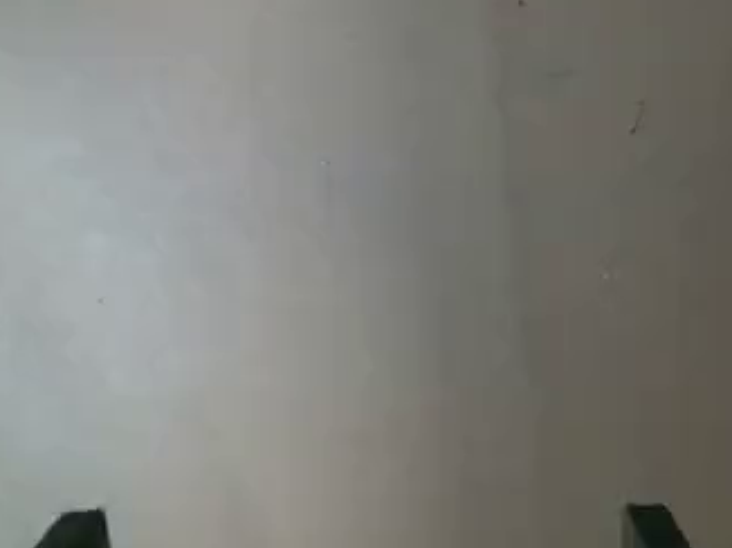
Compute the depth of the spot at pixel (68,198) in camera coordinates. Tell me briefly.
Answer: Roughly 23.9 in.
How far away from the viewer does the spot at pixel (425,475) sit? Tell me briefly.
Answer: 24.6 in, roughly.
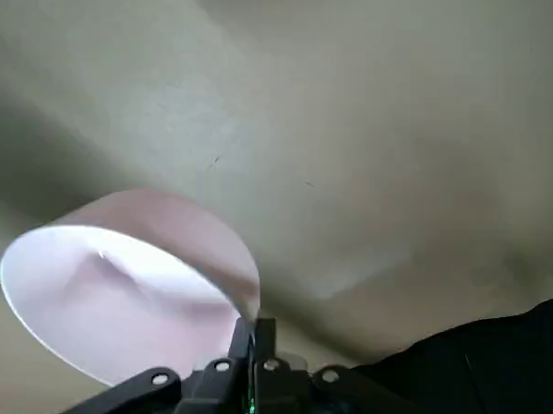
Compute the depth of the spot at pixel (111,303) in camera coordinates. Tell me briefly.
Answer: Roughly 7.9 in.
How far away from the viewer does the spot at pixel (223,318) sit? Tell me briefly.
Answer: 8.0 in, roughly.
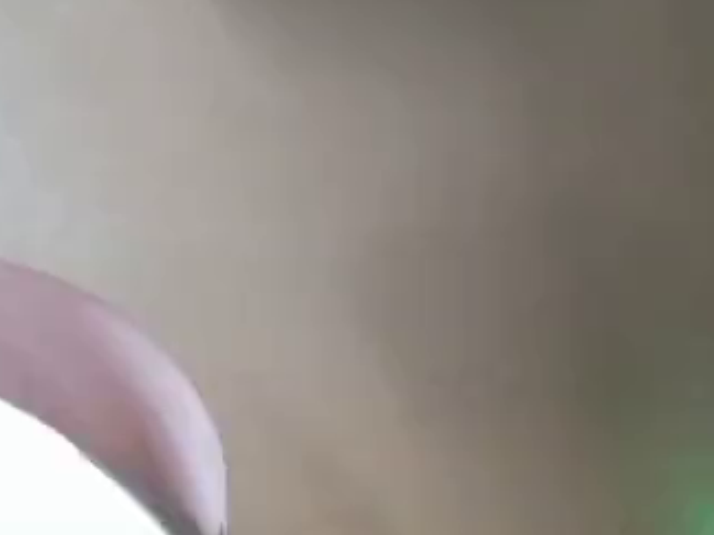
Compute the depth of the spot at pixel (291,172) in camera coordinates. Tell me briefly.
Answer: Roughly 13.5 in.
How far away from the viewer does the spot at pixel (318,108) sit? Tell me briefly.
Answer: 12.9 in, roughly.
